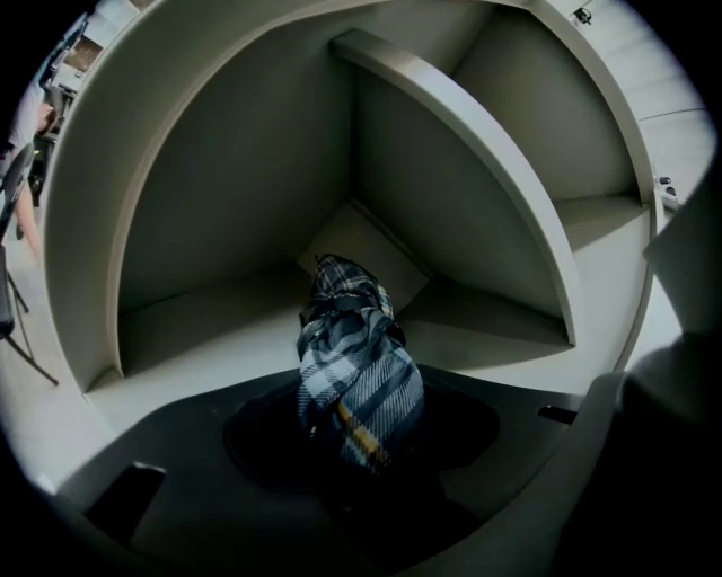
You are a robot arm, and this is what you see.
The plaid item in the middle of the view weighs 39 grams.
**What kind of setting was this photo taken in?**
It was taken indoors, facing into a pale shelving unit with divided compartments.

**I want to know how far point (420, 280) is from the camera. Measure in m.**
0.444

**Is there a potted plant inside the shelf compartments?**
No, there isn't one.

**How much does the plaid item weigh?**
39 grams

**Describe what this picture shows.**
A fisheye view shows a bundled plaid fabric item in front of an empty, pale shelf compartment, with a dark gripper part along the bottom.

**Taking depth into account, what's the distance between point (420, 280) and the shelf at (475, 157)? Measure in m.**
0.400

